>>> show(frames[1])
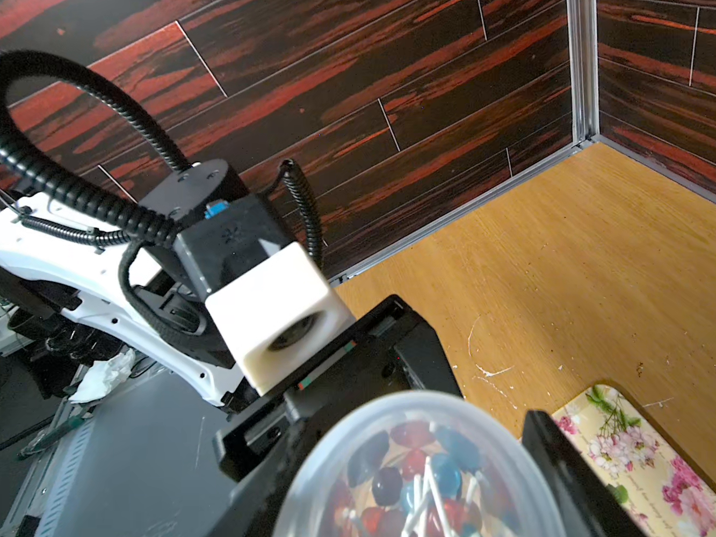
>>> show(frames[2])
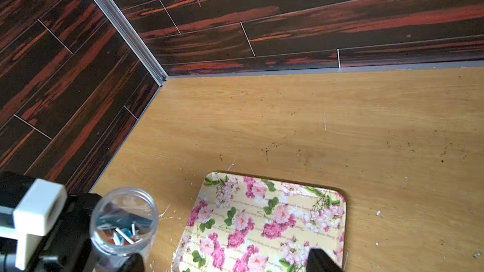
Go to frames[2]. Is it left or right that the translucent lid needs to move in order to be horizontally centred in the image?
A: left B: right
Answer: B: right
